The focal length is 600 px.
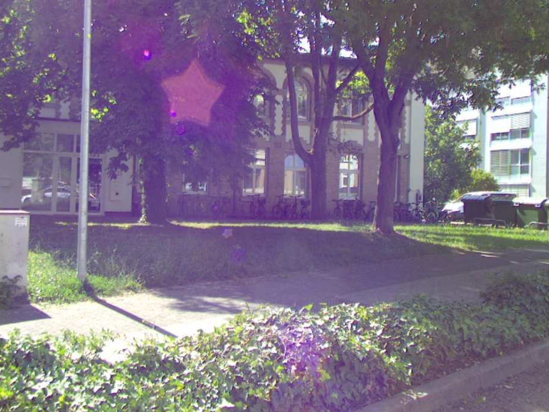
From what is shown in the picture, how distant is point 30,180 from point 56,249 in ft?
52.7

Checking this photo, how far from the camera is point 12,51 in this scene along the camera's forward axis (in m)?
20.0

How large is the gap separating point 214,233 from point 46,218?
298 inches

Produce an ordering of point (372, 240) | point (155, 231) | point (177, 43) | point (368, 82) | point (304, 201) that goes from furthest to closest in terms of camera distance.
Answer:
point (304, 201) → point (155, 231) → point (372, 240) → point (368, 82) → point (177, 43)

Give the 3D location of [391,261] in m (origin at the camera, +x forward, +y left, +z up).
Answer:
(11.60, -2.13, -0.98)

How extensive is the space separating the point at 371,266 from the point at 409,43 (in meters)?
5.13

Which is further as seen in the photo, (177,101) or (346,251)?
(177,101)

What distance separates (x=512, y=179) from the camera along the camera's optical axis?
56867 millimetres

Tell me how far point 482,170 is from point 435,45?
48.7 metres

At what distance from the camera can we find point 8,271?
6.50 m

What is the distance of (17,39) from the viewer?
19.1 meters

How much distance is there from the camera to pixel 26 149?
24402 millimetres

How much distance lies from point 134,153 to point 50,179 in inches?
501

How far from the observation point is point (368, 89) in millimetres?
13634

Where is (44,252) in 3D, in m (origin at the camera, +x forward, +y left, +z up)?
(10.07, 4.00, -0.78)

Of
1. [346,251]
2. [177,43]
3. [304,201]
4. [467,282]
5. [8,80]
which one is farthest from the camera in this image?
[304,201]

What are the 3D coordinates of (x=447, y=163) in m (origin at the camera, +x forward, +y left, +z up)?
(45.45, -12.42, 3.03)

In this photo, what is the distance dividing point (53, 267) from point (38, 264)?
59 centimetres

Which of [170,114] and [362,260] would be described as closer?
[362,260]

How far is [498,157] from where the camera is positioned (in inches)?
2288

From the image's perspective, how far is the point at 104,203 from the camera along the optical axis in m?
23.8

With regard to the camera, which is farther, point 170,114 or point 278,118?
point 278,118

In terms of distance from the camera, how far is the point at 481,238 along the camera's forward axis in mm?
17726
